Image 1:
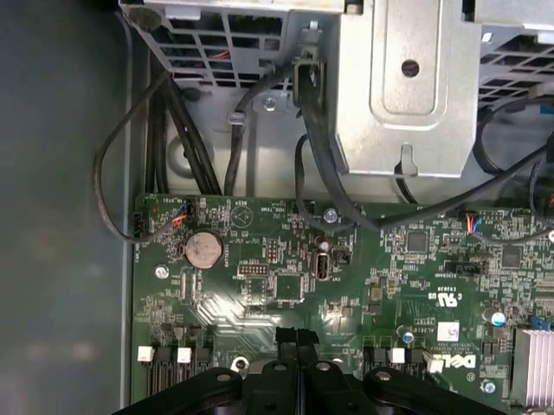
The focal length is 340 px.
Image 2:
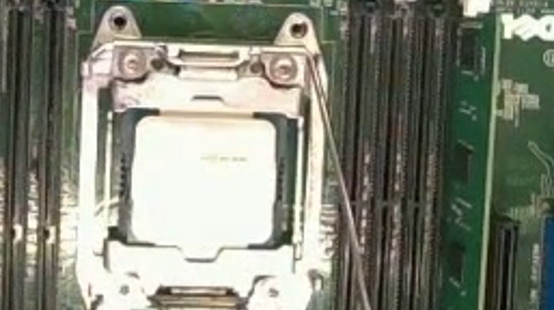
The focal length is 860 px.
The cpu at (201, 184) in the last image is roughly 4.5 cm across.
